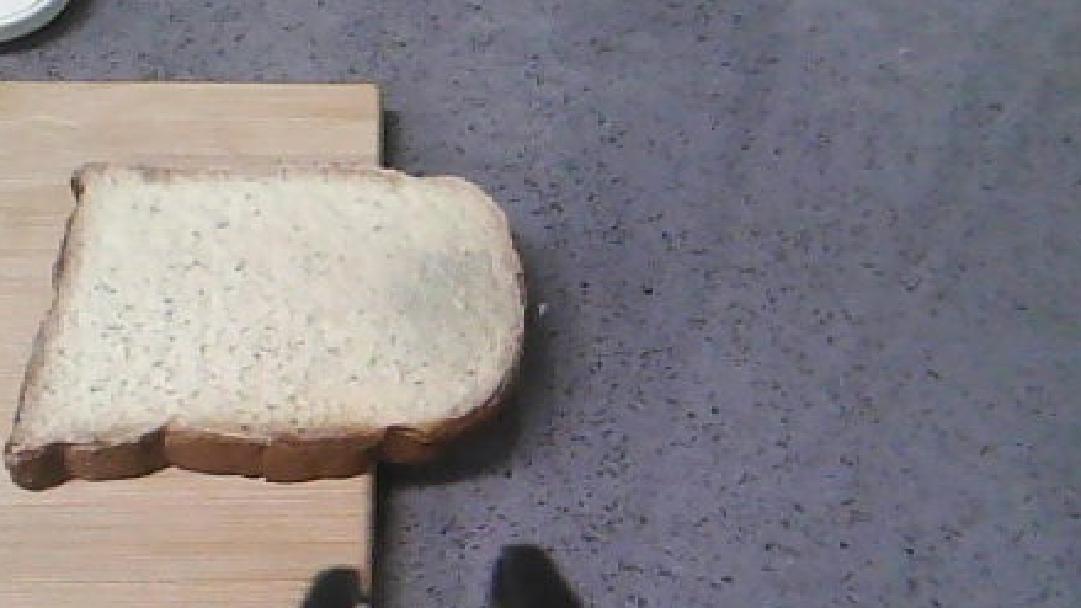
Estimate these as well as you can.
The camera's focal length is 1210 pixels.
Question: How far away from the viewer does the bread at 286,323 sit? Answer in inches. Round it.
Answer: 14 inches

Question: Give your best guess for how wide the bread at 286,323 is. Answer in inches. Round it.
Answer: 5 inches

